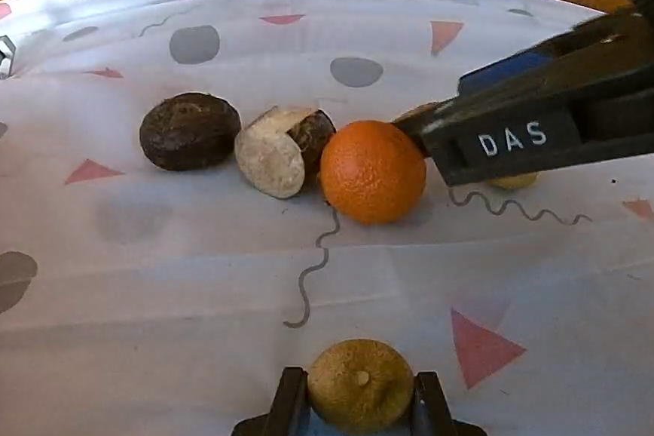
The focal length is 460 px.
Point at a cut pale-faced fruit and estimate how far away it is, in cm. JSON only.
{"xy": [282, 150], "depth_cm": 16.0}
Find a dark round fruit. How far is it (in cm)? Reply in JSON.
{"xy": [189, 131], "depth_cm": 17.0}
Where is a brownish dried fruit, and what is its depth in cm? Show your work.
Position in the image: (359, 391)
Edge pixels: (314, 409), (407, 363)
Span in the image = √((407 - 314)² + (409 - 363)²) = 104 px
Actual span ≈ 2.6 cm
Depth = focal length · actual span / span in the image = 460 · 2.6 / 104 = 11.5 cm
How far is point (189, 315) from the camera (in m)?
0.13
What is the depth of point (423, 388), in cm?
10.8
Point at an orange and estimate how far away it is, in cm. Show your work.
Position in the image: (374, 171)
Edge pixels: (319, 172), (426, 172)
Span in the image = 426 - 319 = 107 px
Actual span ≈ 3.8 cm
Depth = focal length · actual span / span in the image = 460 · 3.8 / 107 = 16.3 cm
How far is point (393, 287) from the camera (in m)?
0.15
